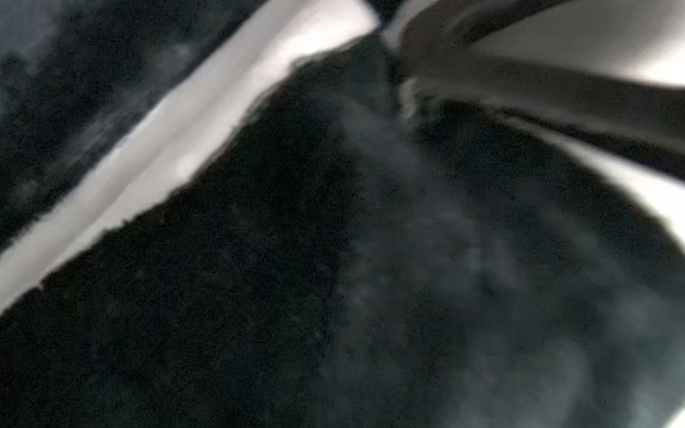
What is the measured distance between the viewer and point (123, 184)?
112mm

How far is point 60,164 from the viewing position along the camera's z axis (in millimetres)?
106

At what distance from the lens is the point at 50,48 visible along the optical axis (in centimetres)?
10.1

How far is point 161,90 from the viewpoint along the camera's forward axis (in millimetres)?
120

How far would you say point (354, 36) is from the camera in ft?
0.44

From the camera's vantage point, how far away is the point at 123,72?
11.3 cm

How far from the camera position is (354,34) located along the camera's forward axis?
13.5cm

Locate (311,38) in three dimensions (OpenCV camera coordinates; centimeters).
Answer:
(-0.9, -4.1, 13.2)

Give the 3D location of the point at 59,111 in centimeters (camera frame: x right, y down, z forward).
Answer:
(-6.3, -2.2, 10.3)

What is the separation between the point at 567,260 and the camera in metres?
0.13

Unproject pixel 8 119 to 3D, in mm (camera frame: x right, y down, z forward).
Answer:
(-71, -19, 96)

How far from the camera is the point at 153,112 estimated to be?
119 mm

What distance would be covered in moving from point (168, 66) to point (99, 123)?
0.072 feet
